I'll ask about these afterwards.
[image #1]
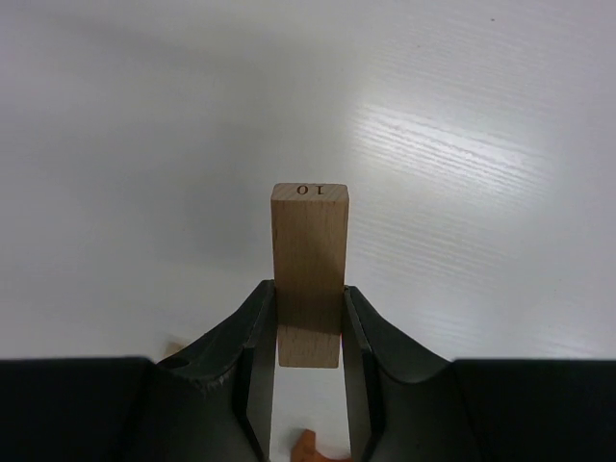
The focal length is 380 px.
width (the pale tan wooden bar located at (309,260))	23 millimetres.
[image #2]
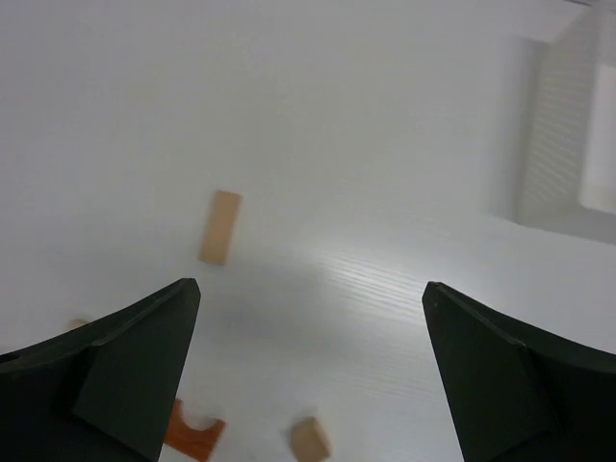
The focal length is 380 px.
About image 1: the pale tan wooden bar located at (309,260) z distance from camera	123 millimetres.
